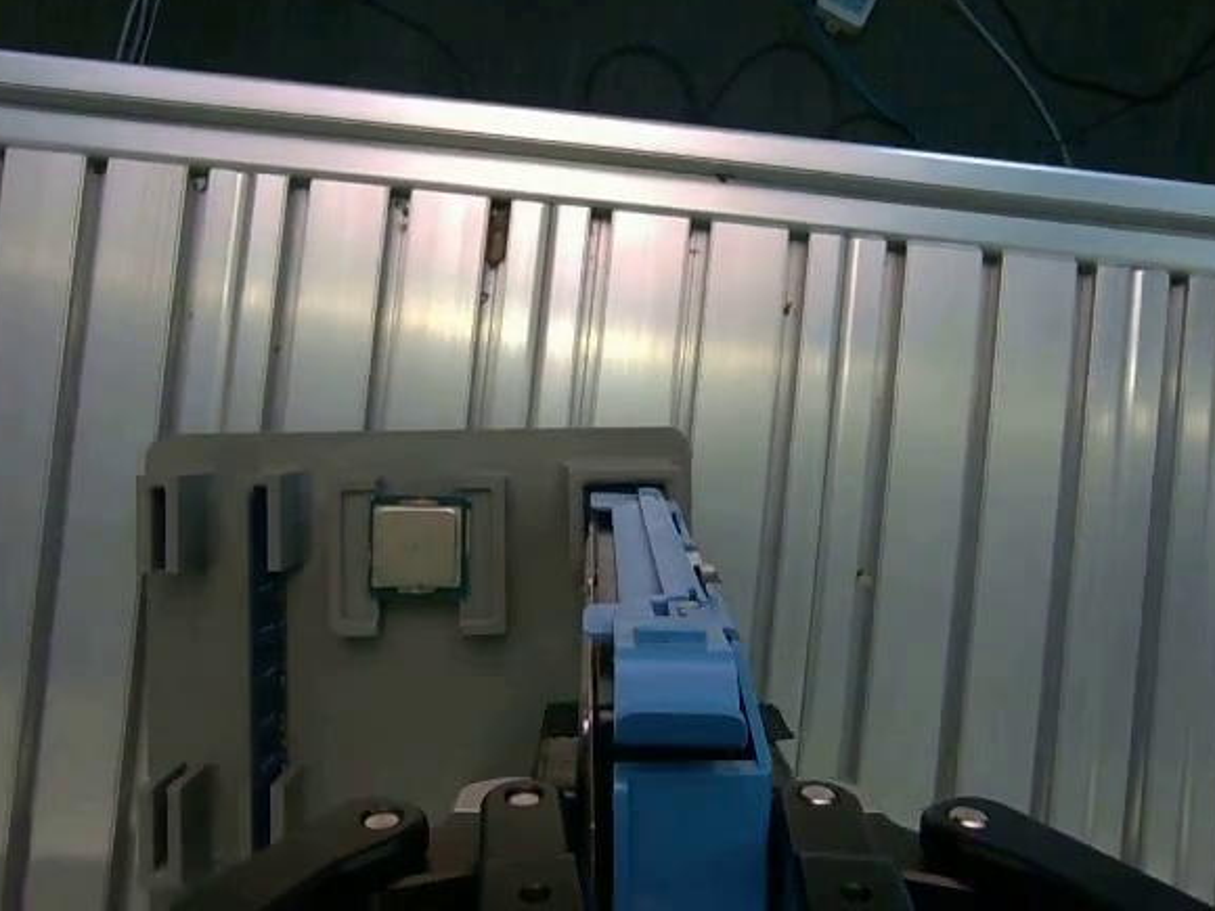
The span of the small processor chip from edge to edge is 0.033 m.
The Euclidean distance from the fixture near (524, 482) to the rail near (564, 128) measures 0.141 m.
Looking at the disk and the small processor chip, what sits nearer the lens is the disk.
